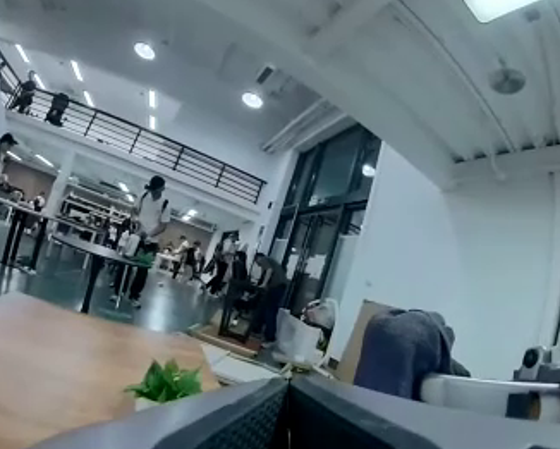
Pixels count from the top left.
range offset the spot at pixel <340, 353> behind the spot at pixel <215, 356>: 0.78 m
range offset the spot at pixel <478, 327> behind the spot at pixel <81, 358>: 1.13 m
range offset the spot at pixel <213, 64> behind the spot at pixel <308, 274>: 1.09 m
camera depth of the spot at pixel <349, 126>: 5.66 m
dist the spot at pixel <340, 353> to the spot at pixel <349, 126>: 4.75 m
